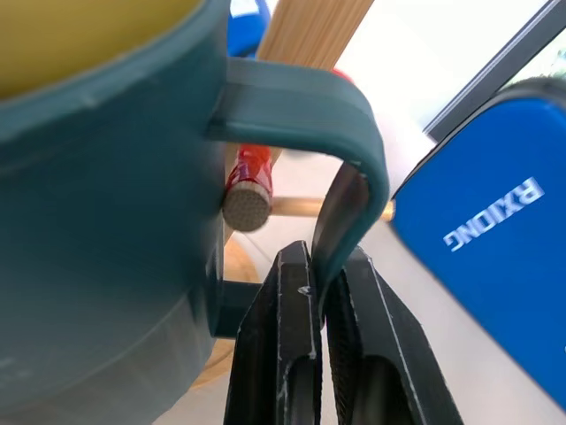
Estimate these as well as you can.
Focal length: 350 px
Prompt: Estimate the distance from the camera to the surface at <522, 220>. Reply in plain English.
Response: Roughly 10.8 inches from the viewpoint.

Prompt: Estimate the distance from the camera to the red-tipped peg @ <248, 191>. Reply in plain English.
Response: Roughly 2.9 inches from the viewpoint.

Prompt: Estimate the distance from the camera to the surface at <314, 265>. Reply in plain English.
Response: Roughly 3.1 inches from the viewpoint.

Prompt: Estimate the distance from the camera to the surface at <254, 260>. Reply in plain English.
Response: Roughly 11.3 inches from the viewpoint.

